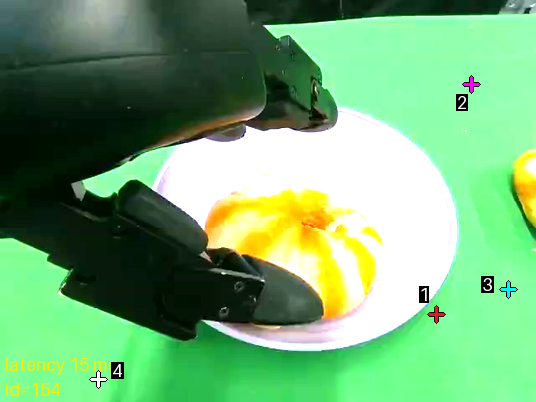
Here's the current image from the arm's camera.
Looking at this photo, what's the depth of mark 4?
About 17.8 cm.
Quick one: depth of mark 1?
About 19.7 cm.
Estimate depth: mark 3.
About 20.6 cm.
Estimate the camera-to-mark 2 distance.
About 34.6 cm.
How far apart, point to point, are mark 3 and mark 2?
About 23.7 cm.
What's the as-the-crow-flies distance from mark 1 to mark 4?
About 19.7 cm.
